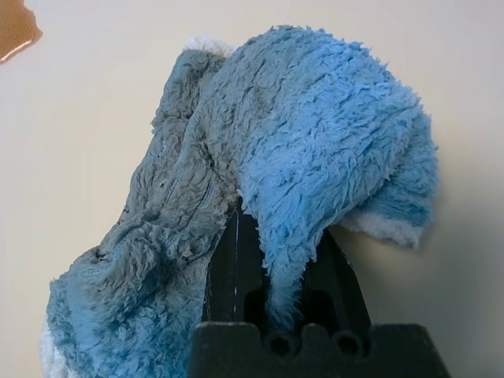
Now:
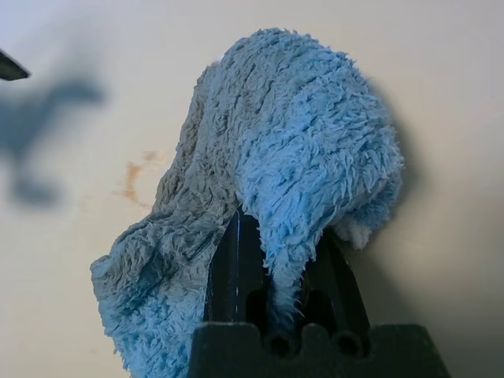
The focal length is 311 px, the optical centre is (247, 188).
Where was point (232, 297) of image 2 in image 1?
on the gripper
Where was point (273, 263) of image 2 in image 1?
moved
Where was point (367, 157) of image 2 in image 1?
moved
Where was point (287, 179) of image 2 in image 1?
moved
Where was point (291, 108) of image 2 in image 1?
moved
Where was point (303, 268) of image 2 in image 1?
on the gripper
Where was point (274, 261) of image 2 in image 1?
moved
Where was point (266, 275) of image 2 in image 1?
on the gripper
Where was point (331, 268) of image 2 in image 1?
on the gripper
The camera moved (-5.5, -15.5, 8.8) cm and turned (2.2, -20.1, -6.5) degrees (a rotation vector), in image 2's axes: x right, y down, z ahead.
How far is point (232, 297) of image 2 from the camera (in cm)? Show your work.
Match in image 1: it moves with the camera, so can't triangulate
Depth ~ 7.5 cm
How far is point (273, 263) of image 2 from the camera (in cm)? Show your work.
Match in image 1: it moved, so can't triangulate
Depth ~ 8.1 cm
